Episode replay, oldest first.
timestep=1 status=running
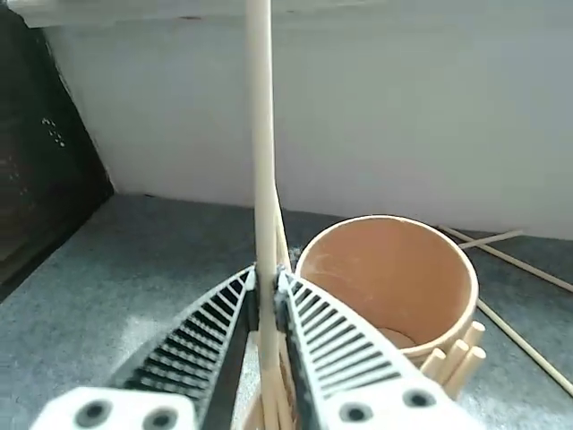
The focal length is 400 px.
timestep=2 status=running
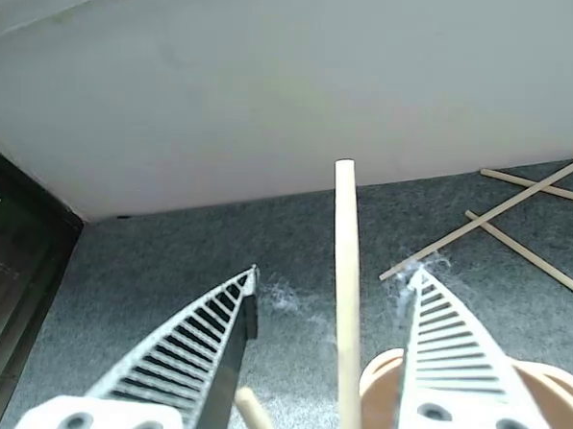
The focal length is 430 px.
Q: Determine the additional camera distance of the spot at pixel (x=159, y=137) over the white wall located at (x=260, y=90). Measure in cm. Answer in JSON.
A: {"answer_cm": 5.8}
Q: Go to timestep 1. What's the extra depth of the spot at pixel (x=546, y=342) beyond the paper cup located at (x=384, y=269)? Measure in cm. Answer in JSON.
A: {"answer_cm": 10.7}
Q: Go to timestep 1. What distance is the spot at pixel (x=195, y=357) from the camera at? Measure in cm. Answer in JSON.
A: {"answer_cm": 9.3}
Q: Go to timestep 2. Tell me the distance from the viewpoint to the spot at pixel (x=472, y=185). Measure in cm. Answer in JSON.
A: {"answer_cm": 37.8}
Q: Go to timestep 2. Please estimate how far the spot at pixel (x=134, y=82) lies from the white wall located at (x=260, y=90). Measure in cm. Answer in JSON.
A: {"answer_cm": 10.1}
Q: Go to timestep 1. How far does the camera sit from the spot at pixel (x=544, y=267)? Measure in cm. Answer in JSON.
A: {"answer_cm": 39.1}
